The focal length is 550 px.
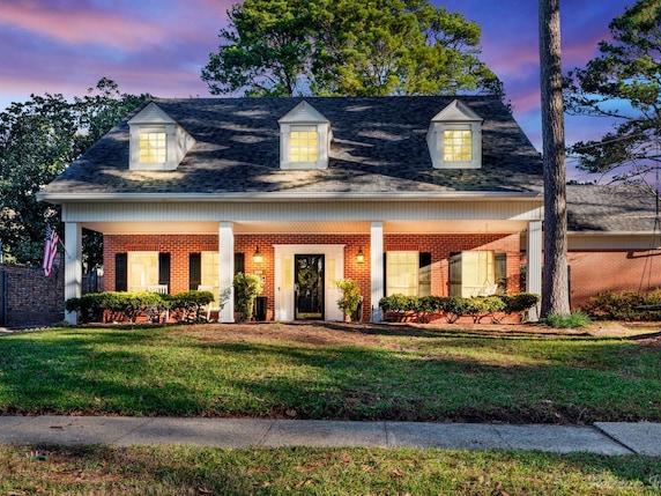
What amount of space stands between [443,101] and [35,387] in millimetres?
16236

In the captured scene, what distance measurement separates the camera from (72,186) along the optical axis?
14918 millimetres

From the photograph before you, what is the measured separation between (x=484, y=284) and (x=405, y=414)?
12179mm

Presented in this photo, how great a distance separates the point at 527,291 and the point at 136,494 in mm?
13457

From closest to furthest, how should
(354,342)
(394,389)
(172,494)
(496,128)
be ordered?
(172,494) < (394,389) < (354,342) < (496,128)

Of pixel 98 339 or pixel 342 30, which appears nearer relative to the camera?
pixel 98 339

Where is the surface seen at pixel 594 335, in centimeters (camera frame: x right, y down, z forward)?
(579, 192, 1185)

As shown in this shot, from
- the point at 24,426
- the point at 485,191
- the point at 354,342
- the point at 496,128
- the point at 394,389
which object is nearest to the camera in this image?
the point at 24,426

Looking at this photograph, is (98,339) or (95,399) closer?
(95,399)

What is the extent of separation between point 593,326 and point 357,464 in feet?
37.9

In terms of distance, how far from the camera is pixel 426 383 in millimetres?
6784

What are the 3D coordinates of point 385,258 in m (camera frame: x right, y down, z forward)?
(1.76, 0.33, 17.48)

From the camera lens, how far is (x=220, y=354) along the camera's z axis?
8.67 metres

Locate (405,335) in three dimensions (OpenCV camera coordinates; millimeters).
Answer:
(1587, 1865, 11588)

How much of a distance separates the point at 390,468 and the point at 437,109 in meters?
16.5

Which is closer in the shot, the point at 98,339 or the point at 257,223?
the point at 98,339

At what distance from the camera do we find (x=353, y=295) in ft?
49.4

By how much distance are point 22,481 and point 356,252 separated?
560 inches

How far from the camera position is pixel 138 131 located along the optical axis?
16063 mm

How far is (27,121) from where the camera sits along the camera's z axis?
2319 centimetres

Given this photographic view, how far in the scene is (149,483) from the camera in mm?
3689

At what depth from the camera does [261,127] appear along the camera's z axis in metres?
18.2

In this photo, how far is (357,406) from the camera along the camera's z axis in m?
5.76
